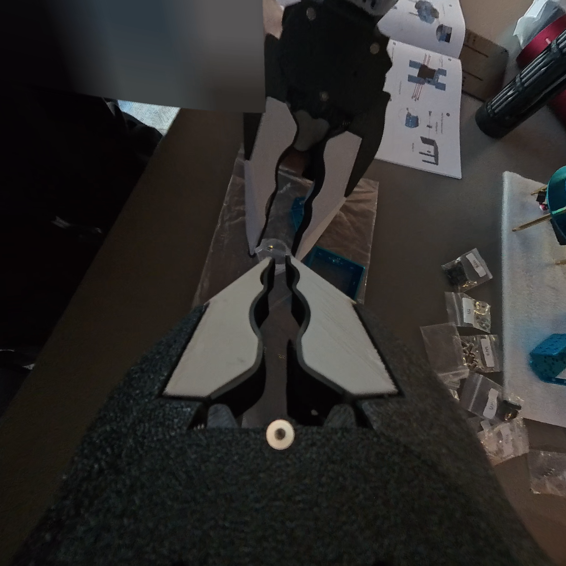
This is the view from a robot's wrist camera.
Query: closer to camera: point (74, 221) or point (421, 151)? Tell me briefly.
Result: Point (74, 221).
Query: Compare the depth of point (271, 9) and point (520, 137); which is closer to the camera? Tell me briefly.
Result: I'd say point (271, 9).
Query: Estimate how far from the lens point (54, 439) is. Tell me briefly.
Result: 194 millimetres.
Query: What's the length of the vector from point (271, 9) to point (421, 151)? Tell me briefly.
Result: About 237 millimetres.
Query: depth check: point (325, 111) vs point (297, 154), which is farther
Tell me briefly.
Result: That would be point (297, 154).
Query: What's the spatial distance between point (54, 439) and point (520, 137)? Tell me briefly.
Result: My estimate is 663 millimetres.
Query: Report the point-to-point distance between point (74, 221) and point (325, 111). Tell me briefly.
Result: Close to 287 millimetres.
